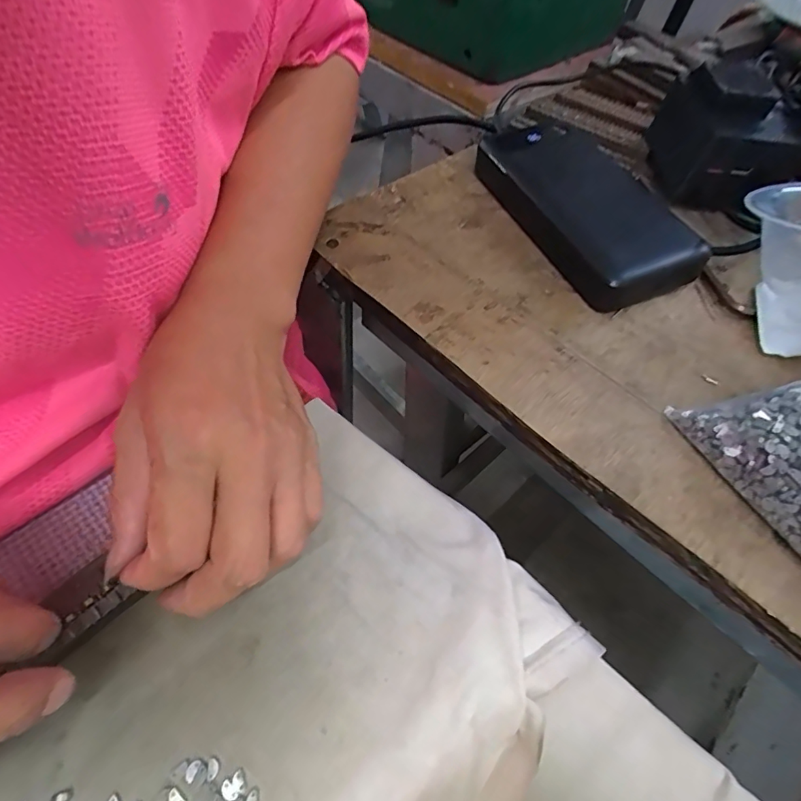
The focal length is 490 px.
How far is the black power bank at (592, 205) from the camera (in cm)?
31.5
